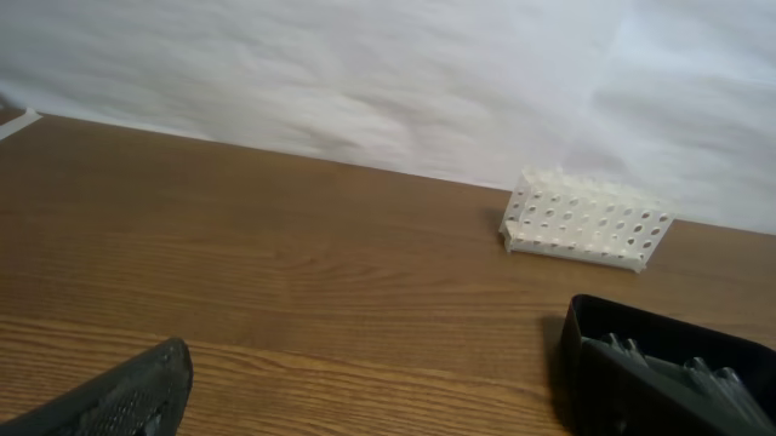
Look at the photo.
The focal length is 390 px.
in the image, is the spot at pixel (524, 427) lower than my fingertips yes
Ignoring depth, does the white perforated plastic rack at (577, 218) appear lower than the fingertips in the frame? no
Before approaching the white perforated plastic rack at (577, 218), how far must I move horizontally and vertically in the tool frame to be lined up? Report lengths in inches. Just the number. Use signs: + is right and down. [8.3, 5.2]
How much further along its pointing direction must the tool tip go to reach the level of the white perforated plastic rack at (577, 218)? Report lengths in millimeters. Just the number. 358
